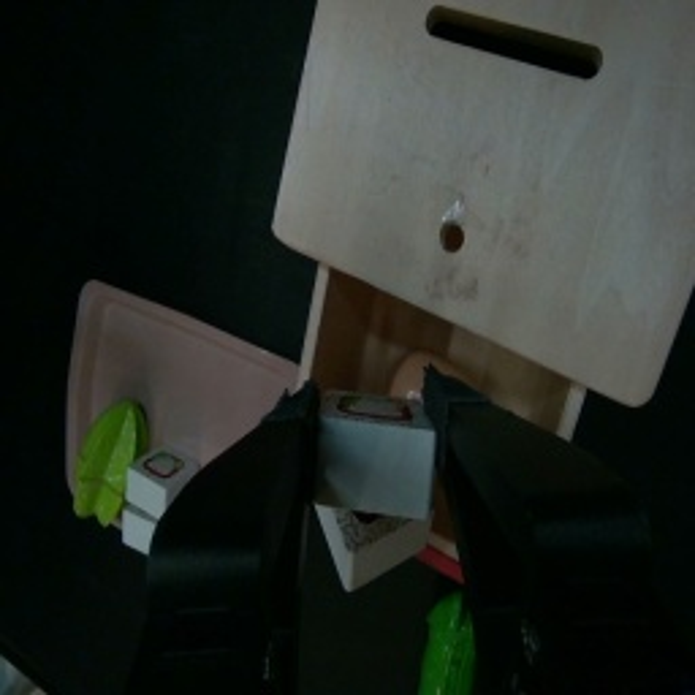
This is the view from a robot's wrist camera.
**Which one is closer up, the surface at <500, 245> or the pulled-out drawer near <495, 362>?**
the surface at <500, 245>

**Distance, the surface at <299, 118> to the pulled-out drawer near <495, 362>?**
approximately 15.2 cm

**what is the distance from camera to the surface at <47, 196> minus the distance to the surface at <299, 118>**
approximately 21.8 cm

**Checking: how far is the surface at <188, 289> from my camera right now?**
approximately 33.1 cm

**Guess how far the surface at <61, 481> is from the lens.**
approximately 39.7 cm

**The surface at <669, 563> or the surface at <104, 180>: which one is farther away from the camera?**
the surface at <104, 180>

